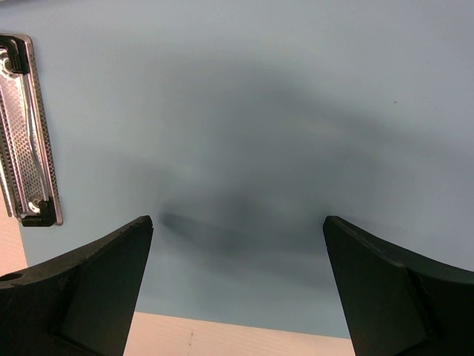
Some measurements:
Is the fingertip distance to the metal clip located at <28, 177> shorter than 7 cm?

no

